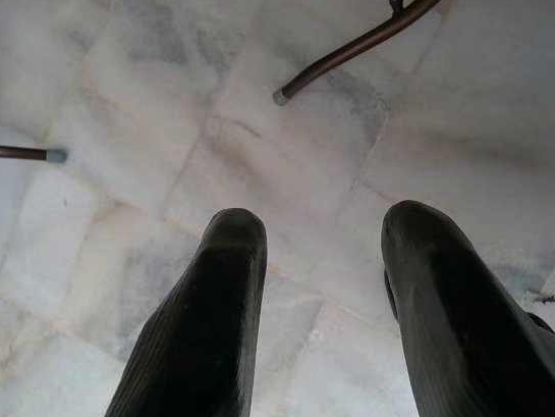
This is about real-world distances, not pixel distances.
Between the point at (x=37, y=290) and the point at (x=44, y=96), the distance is 0.37 metres.
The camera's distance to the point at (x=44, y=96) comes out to 0.81 metres.
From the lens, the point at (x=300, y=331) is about 0.66 metres away.
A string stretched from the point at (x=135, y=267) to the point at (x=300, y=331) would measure 0.30 metres.
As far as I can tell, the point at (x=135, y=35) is 0.78 metres from the camera.
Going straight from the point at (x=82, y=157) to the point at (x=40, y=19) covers 0.32 metres.
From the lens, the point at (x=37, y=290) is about 0.77 metres away.
